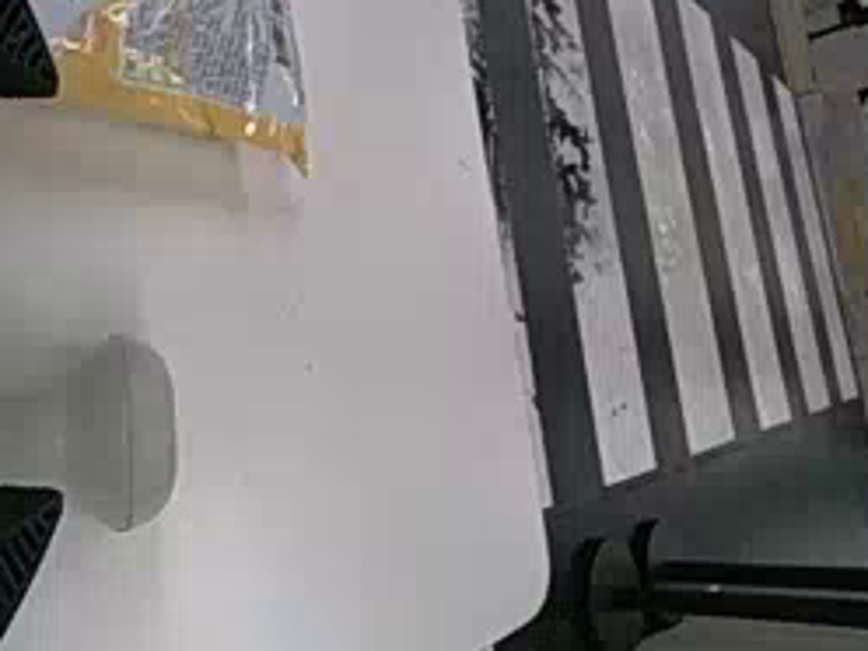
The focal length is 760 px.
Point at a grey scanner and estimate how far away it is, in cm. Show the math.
Position in the image: (124, 435)
Edge pixels: (122, 337), (122, 530)
Apparent span = 530 − 337 = 193 px
Physical span ≈ 6.5 cm
Depth = focal length × physical span / apparent span = 760 × 6.5 / 193 = 25.6 cm
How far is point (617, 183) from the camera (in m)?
2.769
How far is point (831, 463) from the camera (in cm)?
428.4
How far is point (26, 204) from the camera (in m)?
0.309
